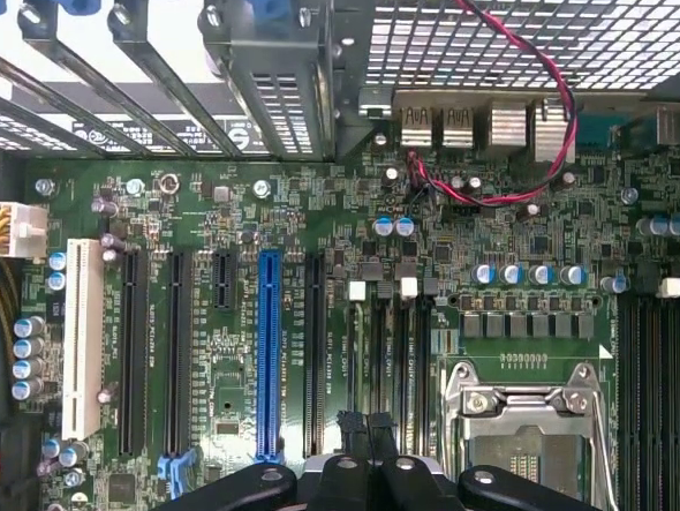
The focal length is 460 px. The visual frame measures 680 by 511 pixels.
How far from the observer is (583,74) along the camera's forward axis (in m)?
0.160

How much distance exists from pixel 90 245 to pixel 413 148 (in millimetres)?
146

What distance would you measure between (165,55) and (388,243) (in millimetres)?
125

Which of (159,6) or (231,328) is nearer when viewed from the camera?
(159,6)

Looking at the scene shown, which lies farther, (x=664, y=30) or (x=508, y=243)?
(x=508, y=243)

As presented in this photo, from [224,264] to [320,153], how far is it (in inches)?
2.59

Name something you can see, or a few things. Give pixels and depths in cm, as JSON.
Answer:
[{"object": "processor socket", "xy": [524, 430], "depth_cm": 20.2}]

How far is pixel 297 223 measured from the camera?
209 millimetres

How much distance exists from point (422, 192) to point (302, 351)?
8.9cm

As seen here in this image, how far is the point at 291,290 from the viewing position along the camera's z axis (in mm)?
208

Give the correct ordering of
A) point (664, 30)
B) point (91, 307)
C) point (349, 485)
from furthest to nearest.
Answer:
1. point (91, 307)
2. point (664, 30)
3. point (349, 485)

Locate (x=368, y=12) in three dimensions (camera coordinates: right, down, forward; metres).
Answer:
(0.008, -0.066, 0.122)

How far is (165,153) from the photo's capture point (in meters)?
0.203

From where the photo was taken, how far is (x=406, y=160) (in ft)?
0.686

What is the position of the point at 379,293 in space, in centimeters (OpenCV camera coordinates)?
(1.7, 1.6, 18.8)

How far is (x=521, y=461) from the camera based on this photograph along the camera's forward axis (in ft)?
0.662

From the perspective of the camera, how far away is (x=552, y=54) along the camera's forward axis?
0.146 m

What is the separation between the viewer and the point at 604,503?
0.662ft
